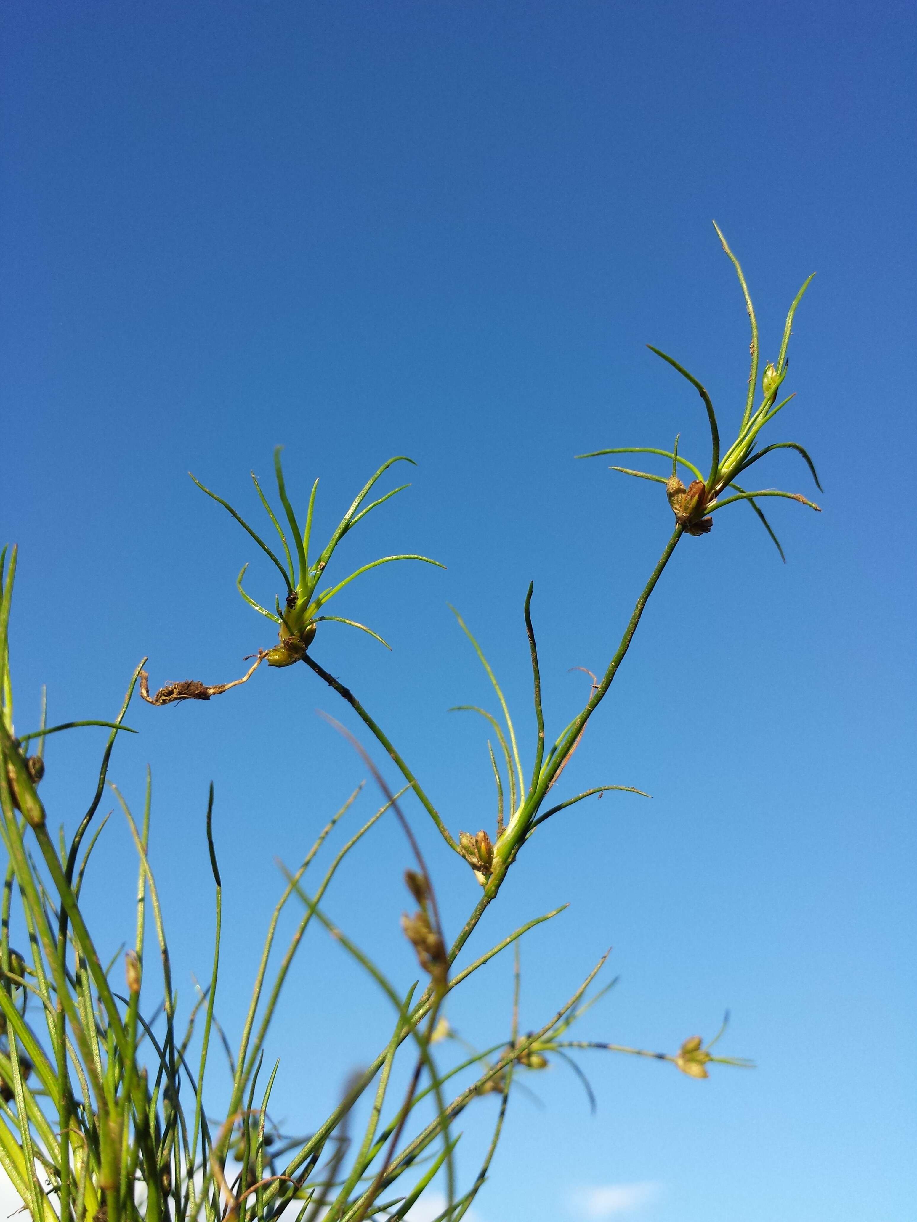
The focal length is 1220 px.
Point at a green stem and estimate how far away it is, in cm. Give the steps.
Location: (574, 731)
Edge pixels: (485, 892), (684, 529)
Span in pixels = sqrt((684 - 485)^2 + (892 - 529)^2) = 414 px
True span ≈ 4.0 cm
Distance from the camera = focal length * true span / span in pixels = 1220 * 4.0 / 414 = 11.8 cm
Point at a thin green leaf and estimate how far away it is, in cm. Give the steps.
Location: (535, 697)
Edge pixels: (500, 829), (532, 582)
Span in pixels = sqrt((532 - 500)^2 + (829 - 582)^2) = 249 px
True span ≈ 2.4 cm
Distance from the camera = focal length * true span / span in pixels = 1220 * 2.4 / 249 = 11.8 cm
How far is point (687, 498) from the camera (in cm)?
13.1
